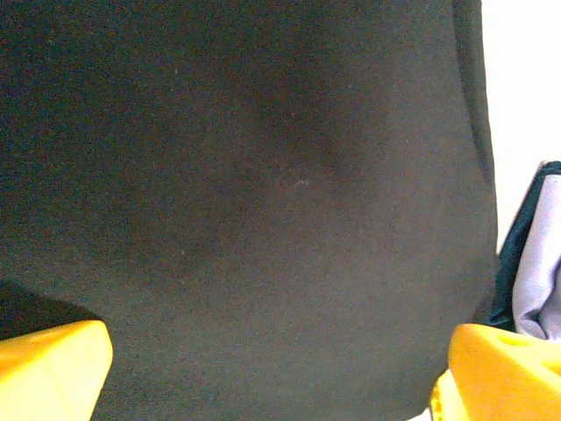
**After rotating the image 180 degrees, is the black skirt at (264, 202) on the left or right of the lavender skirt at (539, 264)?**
right

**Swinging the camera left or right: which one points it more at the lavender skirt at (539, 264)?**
right

